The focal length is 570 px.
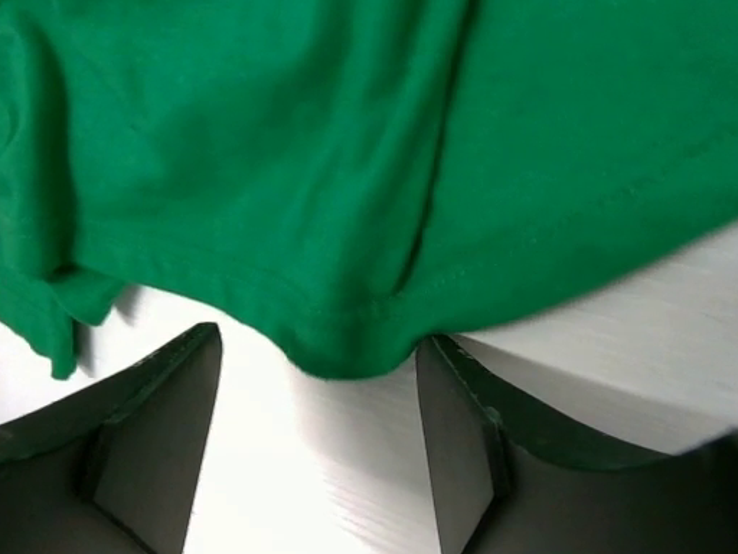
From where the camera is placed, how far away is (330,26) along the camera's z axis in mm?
139

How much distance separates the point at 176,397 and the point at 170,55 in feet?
0.377

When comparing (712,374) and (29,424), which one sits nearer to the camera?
(29,424)

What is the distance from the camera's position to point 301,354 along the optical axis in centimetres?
17.6

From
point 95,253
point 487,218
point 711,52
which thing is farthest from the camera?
point 95,253

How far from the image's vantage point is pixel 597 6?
0.114 metres

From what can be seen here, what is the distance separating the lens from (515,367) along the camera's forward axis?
0.143 meters

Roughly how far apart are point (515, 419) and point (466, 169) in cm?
6.8

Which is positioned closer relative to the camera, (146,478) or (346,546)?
(146,478)

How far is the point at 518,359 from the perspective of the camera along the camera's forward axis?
0.467ft

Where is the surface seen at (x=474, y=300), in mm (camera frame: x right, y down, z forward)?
(27, 6, 144)

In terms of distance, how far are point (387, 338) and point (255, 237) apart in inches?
2.15

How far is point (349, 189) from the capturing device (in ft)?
0.509

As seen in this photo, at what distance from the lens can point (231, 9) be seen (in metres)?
0.157

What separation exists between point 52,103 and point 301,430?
0.155m

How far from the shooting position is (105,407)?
3.50 inches

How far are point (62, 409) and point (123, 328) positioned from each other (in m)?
0.163

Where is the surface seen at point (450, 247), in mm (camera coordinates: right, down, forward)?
(20, -7, 144)

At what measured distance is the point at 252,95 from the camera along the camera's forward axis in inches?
6.21

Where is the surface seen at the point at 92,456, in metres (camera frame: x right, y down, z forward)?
(-0.037, 0.024, 0.073)

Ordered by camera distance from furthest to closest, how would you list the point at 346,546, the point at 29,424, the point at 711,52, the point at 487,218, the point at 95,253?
the point at 95,253 → the point at 346,546 → the point at 487,218 → the point at 711,52 → the point at 29,424

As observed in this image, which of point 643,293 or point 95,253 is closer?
point 643,293

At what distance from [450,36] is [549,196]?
4.2cm
